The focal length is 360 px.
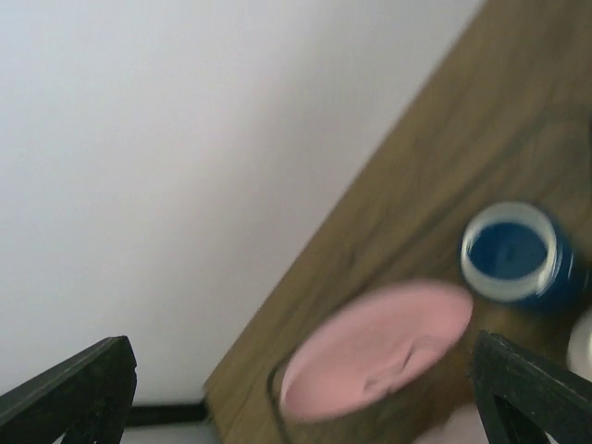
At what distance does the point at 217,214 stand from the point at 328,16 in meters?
0.277

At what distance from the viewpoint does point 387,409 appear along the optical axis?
0.425 metres

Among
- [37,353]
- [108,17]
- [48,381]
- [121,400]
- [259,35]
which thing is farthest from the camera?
[37,353]

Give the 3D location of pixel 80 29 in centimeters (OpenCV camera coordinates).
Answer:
(-19.0, -17.0, 31.1)

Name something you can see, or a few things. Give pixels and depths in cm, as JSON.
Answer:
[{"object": "mug", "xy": [513, 254], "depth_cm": 28.8}, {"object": "pink plate", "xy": [379, 351], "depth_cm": 36.4}]

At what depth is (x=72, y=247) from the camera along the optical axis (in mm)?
412

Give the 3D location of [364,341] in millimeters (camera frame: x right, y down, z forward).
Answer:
(62, 111, 344)

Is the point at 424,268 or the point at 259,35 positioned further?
the point at 424,268

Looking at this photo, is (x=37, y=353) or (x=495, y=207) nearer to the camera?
(x=495, y=207)

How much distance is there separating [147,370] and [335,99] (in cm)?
50.8

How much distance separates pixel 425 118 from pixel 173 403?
2.102 ft

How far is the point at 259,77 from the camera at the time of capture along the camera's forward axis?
412mm

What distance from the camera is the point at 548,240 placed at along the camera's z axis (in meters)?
0.272

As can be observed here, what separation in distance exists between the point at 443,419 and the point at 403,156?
33.4 centimetres

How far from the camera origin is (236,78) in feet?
1.313

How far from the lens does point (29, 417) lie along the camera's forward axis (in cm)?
6.0

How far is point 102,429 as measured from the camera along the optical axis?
81 millimetres

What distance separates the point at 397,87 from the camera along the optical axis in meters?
0.517
